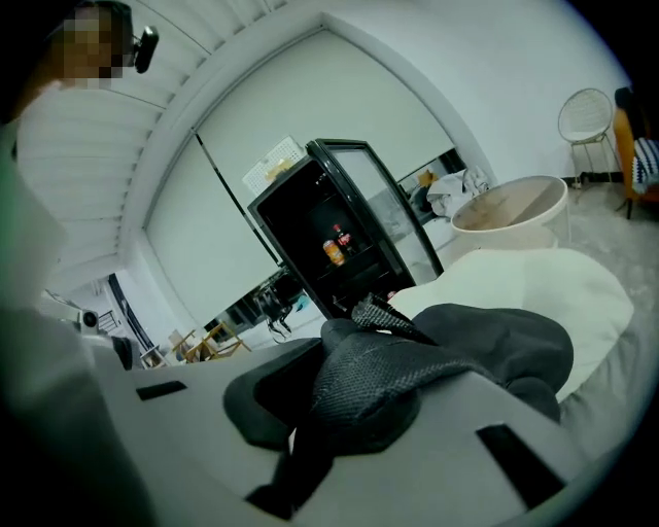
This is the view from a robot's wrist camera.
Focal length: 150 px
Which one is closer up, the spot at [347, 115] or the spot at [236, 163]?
The spot at [347, 115]
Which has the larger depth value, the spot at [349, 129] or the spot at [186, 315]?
The spot at [186, 315]
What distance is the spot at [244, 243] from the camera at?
Around 51.6 inches
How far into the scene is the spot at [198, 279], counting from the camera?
Around 60.5 inches
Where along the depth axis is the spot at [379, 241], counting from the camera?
Around 20.5 inches
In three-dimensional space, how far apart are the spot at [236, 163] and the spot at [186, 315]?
Around 82.5 inches
